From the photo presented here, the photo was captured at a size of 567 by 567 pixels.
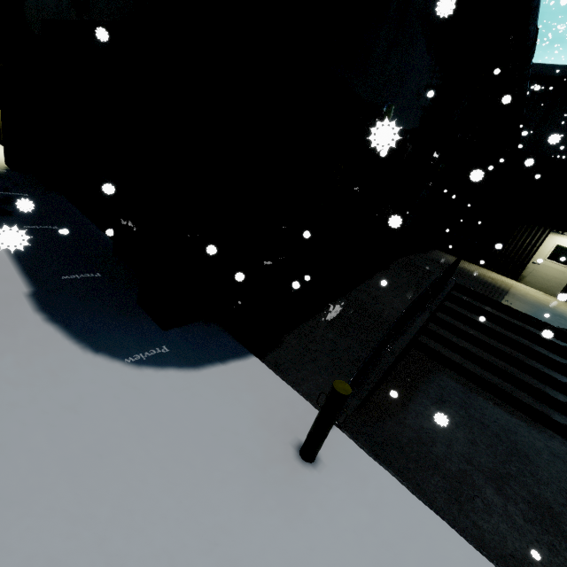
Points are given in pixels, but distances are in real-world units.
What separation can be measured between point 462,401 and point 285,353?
3785 millimetres

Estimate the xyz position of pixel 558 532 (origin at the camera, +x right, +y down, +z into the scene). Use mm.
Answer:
(3641, 3289, 3752)

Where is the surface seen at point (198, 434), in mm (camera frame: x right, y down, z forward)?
(-1000, 1786, 3352)

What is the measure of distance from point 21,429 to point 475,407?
7.15m

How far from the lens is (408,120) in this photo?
8.95 meters

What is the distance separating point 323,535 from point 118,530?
6.21ft

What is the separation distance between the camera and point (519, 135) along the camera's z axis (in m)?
17.2

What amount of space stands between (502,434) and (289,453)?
4372mm

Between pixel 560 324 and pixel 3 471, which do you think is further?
pixel 560 324

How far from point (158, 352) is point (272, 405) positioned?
191cm

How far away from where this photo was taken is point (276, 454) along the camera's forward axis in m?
3.42

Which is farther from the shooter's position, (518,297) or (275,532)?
(518,297)

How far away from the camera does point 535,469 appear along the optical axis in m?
4.67

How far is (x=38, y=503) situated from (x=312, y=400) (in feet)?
10.8

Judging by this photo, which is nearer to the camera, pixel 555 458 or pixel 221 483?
pixel 221 483

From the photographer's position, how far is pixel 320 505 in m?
3.06

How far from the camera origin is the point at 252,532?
2.66 meters

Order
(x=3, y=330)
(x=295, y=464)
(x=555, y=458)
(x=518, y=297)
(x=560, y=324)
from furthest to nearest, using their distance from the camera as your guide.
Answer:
(x=518, y=297), (x=560, y=324), (x=555, y=458), (x=3, y=330), (x=295, y=464)

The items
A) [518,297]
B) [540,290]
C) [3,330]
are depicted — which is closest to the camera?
[3,330]

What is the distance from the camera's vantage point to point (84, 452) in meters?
2.82

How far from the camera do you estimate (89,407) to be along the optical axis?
3256 millimetres

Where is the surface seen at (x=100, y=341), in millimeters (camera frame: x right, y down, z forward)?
(-2685, 852, 4160)

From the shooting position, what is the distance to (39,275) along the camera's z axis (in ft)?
16.7
